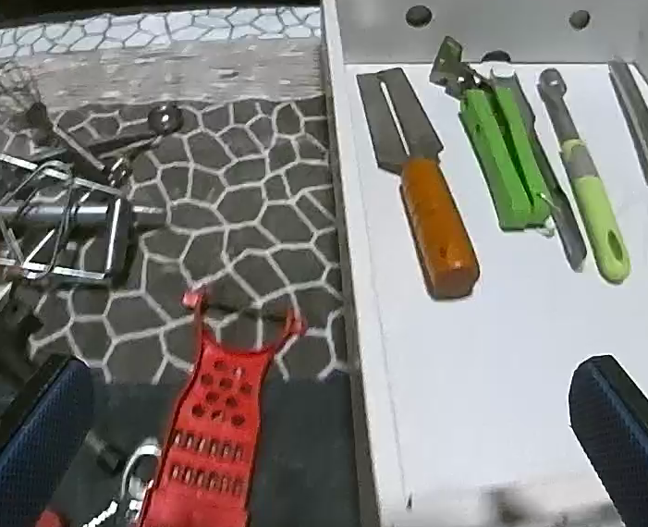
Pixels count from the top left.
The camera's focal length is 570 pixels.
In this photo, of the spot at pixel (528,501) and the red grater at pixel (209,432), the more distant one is the red grater at pixel (209,432).
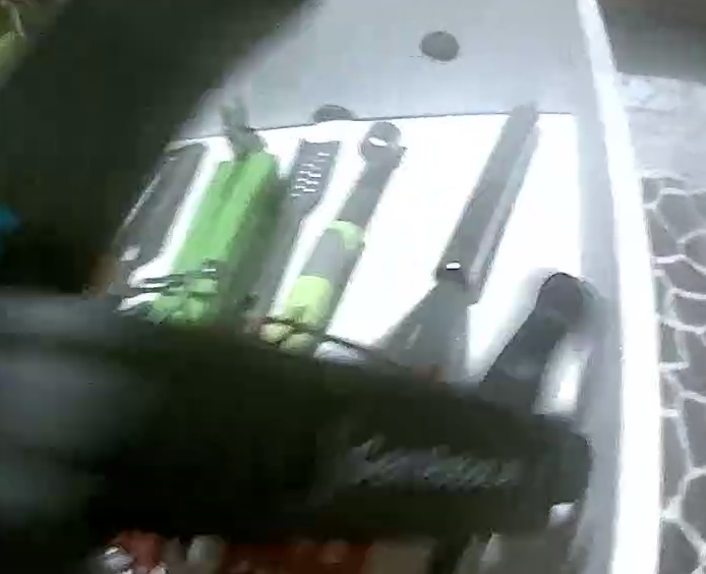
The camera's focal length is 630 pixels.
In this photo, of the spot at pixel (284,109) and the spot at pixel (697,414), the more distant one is the spot at pixel (284,109).
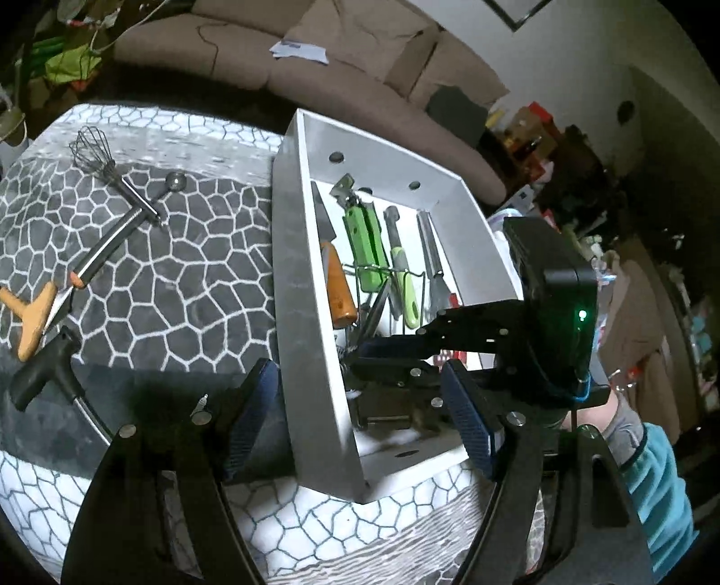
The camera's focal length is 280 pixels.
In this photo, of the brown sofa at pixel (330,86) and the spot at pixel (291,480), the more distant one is the brown sofa at pixel (330,86).
